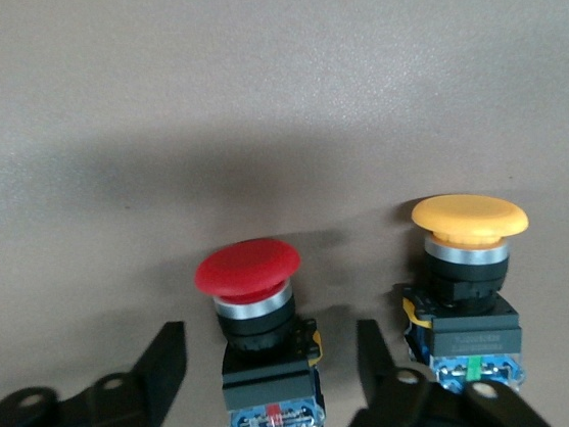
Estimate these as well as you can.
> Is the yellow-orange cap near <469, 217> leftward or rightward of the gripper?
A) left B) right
B) right
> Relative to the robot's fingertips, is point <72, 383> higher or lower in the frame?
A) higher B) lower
B) lower
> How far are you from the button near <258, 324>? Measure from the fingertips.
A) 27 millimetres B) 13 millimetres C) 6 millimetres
A) 27 millimetres
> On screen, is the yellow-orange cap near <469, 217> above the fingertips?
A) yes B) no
A) yes
